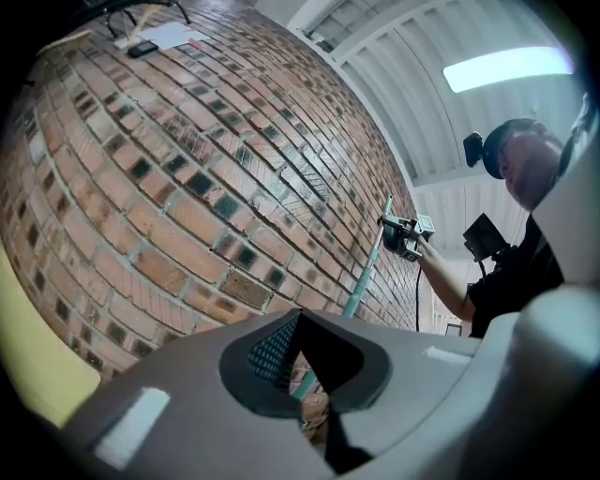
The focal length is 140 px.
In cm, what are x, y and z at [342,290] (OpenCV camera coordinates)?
(15.5, 18.6, 48.4)

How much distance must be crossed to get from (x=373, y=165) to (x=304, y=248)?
689mm

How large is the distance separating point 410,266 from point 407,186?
0.780 meters

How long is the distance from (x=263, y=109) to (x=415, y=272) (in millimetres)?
1719

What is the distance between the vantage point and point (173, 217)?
0.723 feet

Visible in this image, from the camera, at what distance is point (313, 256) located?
0.412m

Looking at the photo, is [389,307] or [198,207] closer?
[198,207]

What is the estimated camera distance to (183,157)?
22.6 centimetres

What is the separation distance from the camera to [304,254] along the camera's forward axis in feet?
1.292

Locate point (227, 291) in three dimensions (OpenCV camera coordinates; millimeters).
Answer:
(-155, 112, 273)

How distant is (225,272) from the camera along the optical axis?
0.275 metres

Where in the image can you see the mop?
(367, 262)

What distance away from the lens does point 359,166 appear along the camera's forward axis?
0.609m

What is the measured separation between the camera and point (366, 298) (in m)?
0.579

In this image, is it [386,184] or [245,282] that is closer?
[245,282]

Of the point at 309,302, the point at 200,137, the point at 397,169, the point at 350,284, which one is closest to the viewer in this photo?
the point at 200,137

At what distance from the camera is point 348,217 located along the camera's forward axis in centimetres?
52.2
